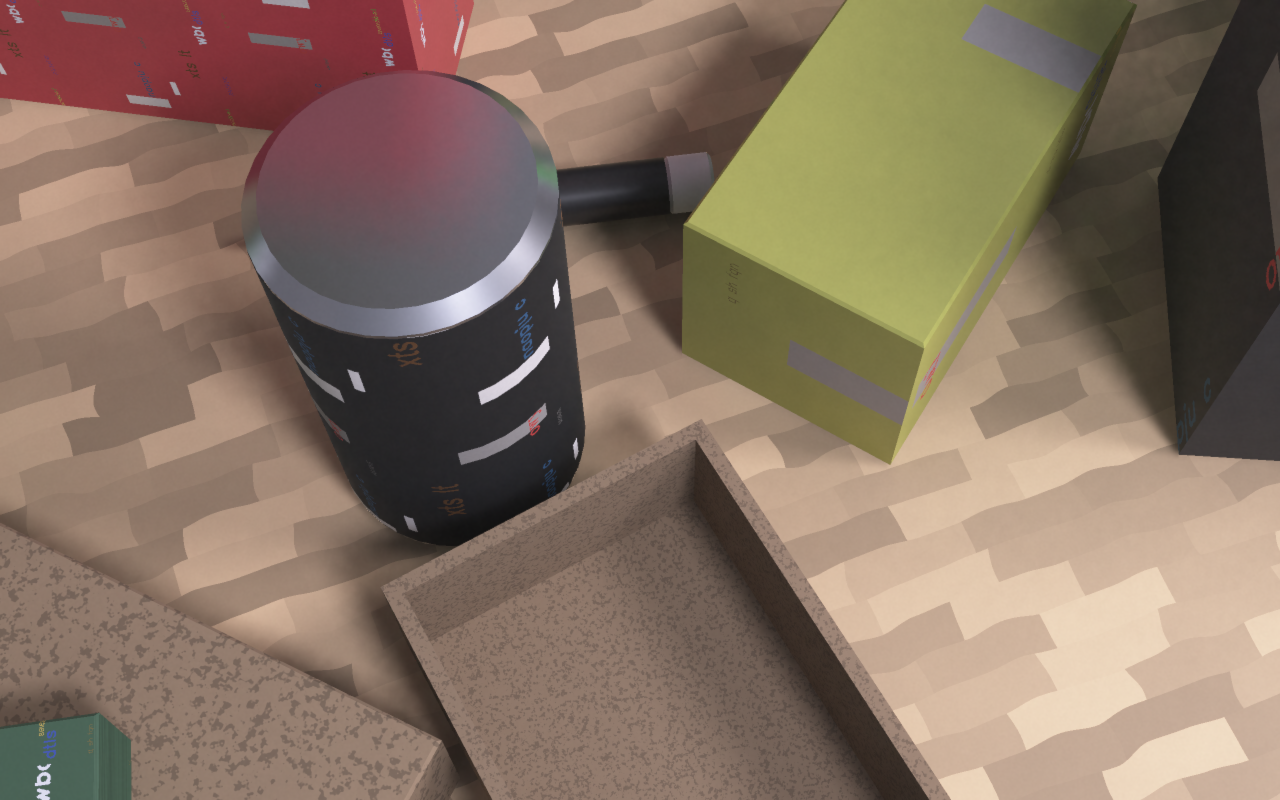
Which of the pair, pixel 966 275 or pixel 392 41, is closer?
pixel 966 275

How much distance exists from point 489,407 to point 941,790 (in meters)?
0.130

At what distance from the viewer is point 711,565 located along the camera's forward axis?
42.1 cm

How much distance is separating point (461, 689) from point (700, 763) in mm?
63

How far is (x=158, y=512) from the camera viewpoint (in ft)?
1.422

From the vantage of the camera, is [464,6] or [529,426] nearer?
[529,426]

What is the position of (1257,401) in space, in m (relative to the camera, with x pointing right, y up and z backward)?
(0.154, 0.000, -0.405)

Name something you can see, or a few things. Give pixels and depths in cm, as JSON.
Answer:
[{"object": "can", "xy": [424, 296], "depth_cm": 32.1}]

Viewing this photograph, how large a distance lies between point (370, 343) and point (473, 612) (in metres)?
0.110

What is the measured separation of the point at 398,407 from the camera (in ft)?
1.148

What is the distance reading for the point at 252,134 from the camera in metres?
0.489

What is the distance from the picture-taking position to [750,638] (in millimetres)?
412

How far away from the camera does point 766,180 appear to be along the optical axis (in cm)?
39.7

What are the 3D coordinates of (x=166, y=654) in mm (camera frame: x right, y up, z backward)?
(-110, -59, -377)

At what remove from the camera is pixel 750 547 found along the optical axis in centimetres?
39.6

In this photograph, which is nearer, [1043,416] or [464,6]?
[1043,416]

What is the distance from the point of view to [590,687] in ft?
1.334

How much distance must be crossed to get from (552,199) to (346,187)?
1.67 inches
